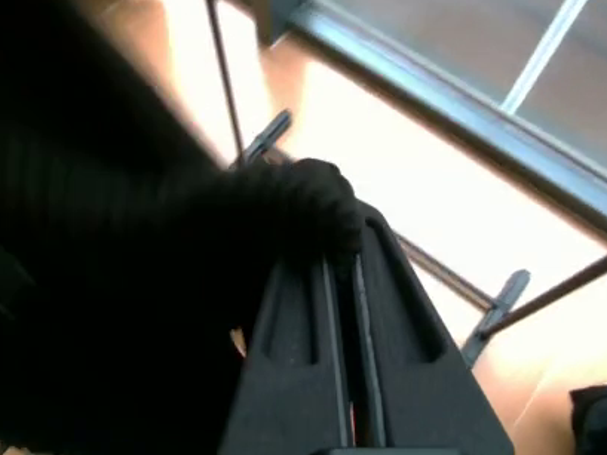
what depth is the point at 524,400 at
107.1 cm.
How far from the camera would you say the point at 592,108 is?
112.0 cm.
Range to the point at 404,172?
129.3 cm.
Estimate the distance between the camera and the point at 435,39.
127.5 cm.
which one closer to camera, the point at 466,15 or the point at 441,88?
The point at 466,15.
